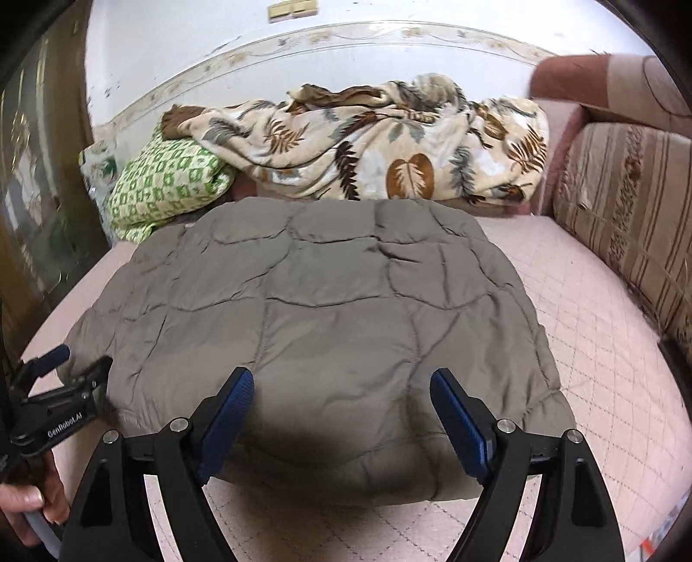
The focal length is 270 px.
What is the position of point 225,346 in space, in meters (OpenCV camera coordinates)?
(-0.074, 0.030, 0.156)

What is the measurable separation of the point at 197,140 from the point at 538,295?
782 millimetres

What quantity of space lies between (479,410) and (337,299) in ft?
0.38

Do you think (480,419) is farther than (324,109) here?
No

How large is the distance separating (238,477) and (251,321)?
0.10 m

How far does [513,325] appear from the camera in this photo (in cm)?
15.7

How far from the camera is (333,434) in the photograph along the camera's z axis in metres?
0.12

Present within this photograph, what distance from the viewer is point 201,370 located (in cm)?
14.7

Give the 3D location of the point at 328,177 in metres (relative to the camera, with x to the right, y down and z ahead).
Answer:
(-0.032, -0.273, 0.554)

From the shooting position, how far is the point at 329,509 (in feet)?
0.48

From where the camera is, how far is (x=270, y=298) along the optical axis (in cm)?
18.0

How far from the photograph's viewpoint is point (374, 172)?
53.9cm

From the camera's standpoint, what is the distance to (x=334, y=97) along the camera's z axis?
55.8cm

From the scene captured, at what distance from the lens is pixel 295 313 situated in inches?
6.64

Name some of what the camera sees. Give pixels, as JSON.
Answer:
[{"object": "pink quilted mattress", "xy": [596, 346]}]

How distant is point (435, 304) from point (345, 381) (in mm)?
87

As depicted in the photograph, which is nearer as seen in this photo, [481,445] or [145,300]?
[481,445]

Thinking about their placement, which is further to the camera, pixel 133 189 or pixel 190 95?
pixel 190 95
